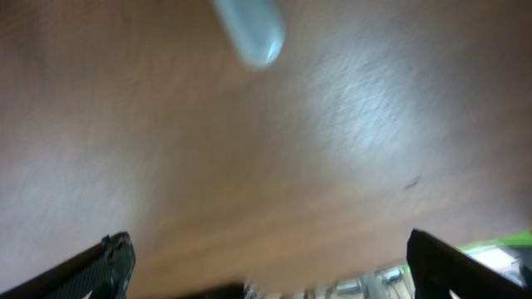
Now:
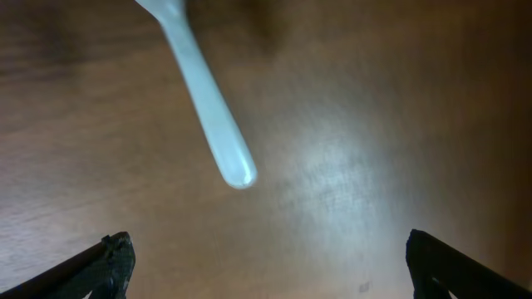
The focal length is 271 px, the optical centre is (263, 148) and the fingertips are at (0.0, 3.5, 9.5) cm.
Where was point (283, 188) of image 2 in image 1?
[316, 61]
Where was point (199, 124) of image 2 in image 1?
out of view
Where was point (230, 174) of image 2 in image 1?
[251, 53]
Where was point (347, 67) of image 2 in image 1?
out of view
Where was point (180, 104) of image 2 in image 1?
out of view
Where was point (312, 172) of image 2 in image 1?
[350, 40]
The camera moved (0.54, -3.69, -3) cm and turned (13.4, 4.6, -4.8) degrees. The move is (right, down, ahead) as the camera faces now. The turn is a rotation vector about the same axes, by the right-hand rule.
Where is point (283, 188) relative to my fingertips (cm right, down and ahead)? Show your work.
In image 1: (316, 61)
Lens distortion: small
With the camera's turn undone = (316, 61) rotated by (-13.4, -4.6, 4.8) degrees = (296, 131)
Disparity in y = 131 - 188 = -57 px
Pixels from centre = 131 - 148 = -17 px
Depth = (focal length × move down - pixels from centre × move ahead) / disparity = (271 × (-3.69) - (-17) × (-3)) / (-57) = (-999.99 - 51) / (-57) = -1050.99 / (-57) = 18.4 cm
Right of the camera = (x - centre x) × depth / focal length = (283 - 263) × 18.4 / 271 = 1.4 cm
Down from the camera = (y - centre y) × depth / focal length = (188 - 148) × 18.4 / 271 = 2.7 cm
Offset = (right, down, depth) - fingertips = (1.4, 2.7, 18.4) - (0.0, 3.5, 9.5) = (1.4, -0.8, 8.9) cm
Between the fingers? no
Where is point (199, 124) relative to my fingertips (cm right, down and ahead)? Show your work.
In image 1: out of view, so can't triangulate
Depth by eye ≈ 15.8 cm
Right of the camera = (x - centre x) × depth / focal length = (199 - 263) × 15.8 / 271 = -3.7 cm
Down from the camera = (y - centre y) × depth / focal length = (124 - 148) × 15.8 / 271 = -1.4 cm
Offset = (right, down, depth) - fingertips = (-3.7, -1.4, 15.8) - (0.0, 3.5, 9.5) = (-3.7, -4.9, 6.3) cm
Between the fingers? no
